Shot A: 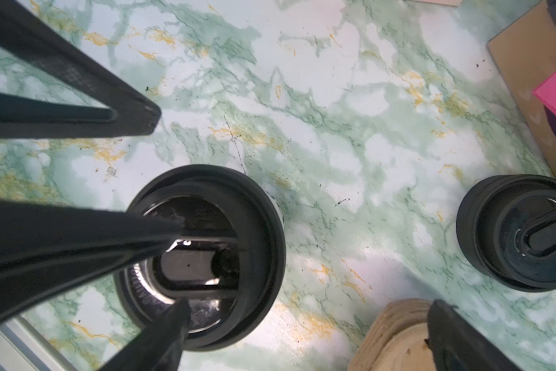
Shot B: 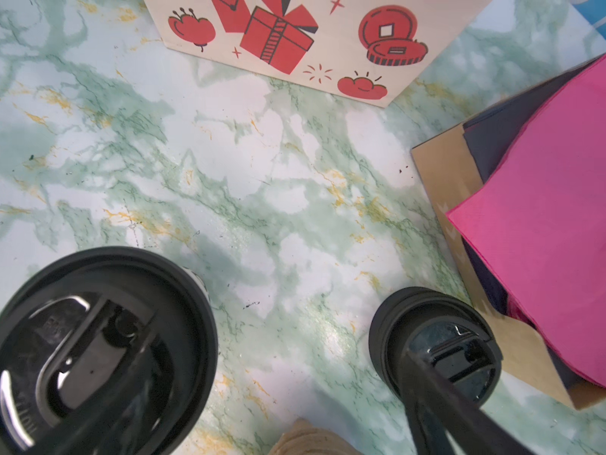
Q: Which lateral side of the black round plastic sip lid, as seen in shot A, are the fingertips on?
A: left
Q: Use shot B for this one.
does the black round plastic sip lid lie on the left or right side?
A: left
